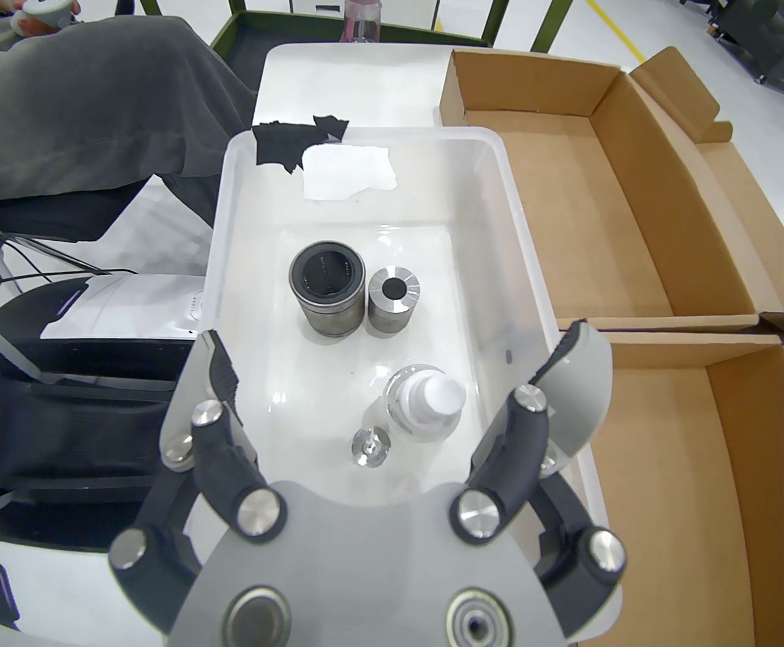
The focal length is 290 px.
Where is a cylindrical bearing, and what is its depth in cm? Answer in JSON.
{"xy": [327, 272], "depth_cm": 22.5}
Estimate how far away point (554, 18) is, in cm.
39.6
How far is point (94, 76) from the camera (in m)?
0.322
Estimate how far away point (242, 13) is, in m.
0.684
